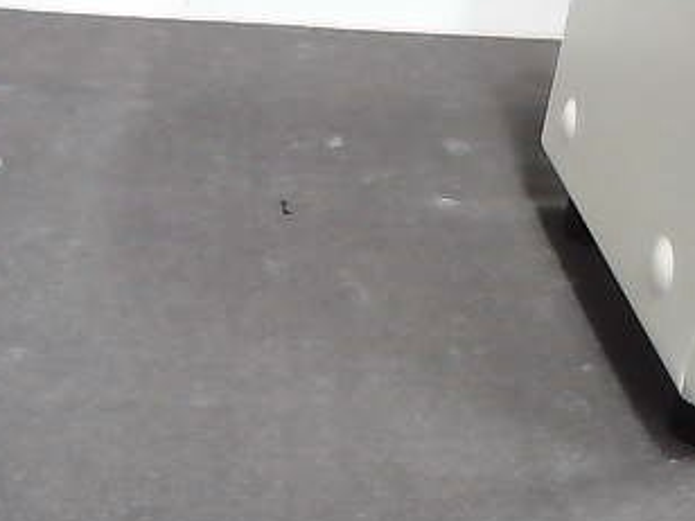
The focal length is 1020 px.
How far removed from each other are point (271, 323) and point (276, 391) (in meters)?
0.043

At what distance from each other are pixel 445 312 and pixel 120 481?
6.11 inches

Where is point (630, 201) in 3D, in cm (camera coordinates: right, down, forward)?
(10.0, -2.0, 36.8)

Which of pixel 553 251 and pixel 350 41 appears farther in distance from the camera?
pixel 350 41

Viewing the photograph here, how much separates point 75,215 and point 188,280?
7.5cm

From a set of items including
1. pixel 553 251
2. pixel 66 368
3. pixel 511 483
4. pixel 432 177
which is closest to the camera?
pixel 511 483

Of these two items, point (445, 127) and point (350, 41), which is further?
point (350, 41)

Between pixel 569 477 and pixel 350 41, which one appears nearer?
pixel 569 477

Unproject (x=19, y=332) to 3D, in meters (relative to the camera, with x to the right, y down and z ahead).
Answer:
(-0.119, 0.026, 0.367)

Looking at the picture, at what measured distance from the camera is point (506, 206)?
0.494 metres

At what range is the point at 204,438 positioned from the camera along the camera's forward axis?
0.325 metres

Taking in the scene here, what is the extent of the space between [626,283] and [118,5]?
0.455m

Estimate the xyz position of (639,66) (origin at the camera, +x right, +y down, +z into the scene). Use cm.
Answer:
(10.1, -6.7, 36.6)

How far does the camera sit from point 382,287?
0.418 meters

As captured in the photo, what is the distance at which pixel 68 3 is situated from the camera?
0.697 m

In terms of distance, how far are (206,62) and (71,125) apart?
128mm

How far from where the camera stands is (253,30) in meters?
0.701

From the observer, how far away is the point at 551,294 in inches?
16.74

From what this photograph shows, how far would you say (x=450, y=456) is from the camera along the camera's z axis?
1.075 feet

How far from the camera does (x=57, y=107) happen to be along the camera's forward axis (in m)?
0.557

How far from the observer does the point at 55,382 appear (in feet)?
1.127

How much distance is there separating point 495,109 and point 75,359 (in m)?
0.332

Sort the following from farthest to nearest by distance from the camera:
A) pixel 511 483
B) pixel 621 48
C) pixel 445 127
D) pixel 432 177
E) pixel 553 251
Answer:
1. pixel 445 127
2. pixel 432 177
3. pixel 553 251
4. pixel 621 48
5. pixel 511 483
